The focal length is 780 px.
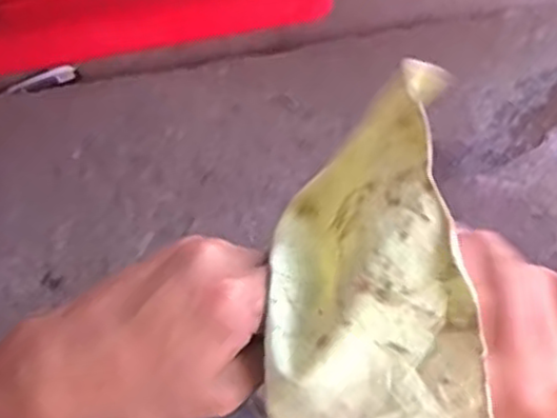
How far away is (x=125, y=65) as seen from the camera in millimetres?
1709

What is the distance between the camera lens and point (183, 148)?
5.326 ft

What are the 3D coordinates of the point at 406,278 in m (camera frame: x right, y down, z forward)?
(0.044, 0.024, 0.269)

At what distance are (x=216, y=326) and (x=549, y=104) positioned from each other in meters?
1.461

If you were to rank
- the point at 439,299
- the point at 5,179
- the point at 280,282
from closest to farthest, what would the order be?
the point at 439,299, the point at 280,282, the point at 5,179

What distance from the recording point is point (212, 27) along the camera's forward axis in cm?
94.7

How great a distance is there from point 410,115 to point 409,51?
54.68 inches

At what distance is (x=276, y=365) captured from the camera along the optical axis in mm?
289

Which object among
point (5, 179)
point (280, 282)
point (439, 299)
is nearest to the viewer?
point (439, 299)

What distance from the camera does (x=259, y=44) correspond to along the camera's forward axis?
1.737m

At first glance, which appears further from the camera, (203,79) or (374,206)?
(203,79)

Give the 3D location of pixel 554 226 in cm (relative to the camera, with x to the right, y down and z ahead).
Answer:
(53.5, 3.5, 149.7)

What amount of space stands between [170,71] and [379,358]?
1.498m

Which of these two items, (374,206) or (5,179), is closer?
(374,206)

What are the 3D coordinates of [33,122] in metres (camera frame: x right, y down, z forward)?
(-0.509, -0.180, 1.648)

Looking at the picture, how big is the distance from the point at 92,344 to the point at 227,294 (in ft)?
0.176

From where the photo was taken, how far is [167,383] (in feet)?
0.963

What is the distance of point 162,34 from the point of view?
960mm

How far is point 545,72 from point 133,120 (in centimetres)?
86.6

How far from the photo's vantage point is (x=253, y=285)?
11.51 inches

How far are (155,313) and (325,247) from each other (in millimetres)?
70

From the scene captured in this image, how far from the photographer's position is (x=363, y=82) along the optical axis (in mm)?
1622
